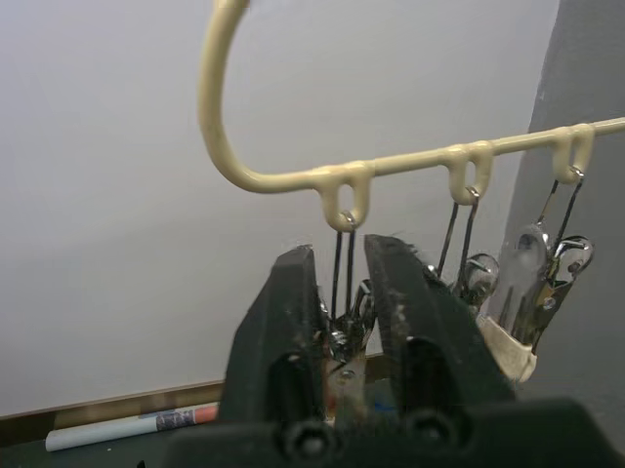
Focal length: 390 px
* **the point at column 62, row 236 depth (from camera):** 64.2 cm.
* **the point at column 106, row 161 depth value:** 60.9 cm.
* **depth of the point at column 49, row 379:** 76.3 cm.
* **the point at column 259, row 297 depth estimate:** 8.1 cm.
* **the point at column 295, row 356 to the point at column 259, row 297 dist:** 1.8 cm.
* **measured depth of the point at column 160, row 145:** 61.6 cm.
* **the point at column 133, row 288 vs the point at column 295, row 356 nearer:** The point at column 295, row 356.
